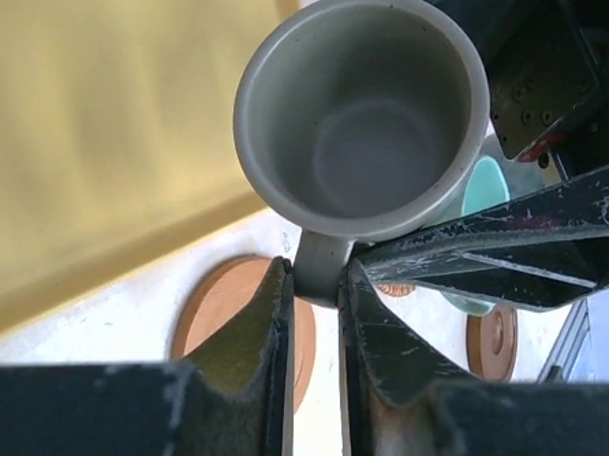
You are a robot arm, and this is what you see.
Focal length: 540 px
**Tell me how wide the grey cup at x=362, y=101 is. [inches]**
2.6 inches.

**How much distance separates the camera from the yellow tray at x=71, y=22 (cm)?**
18.6 centimeters.

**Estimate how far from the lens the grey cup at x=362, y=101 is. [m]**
0.173 meters.

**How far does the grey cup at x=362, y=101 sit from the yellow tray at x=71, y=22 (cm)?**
10.7 centimeters.

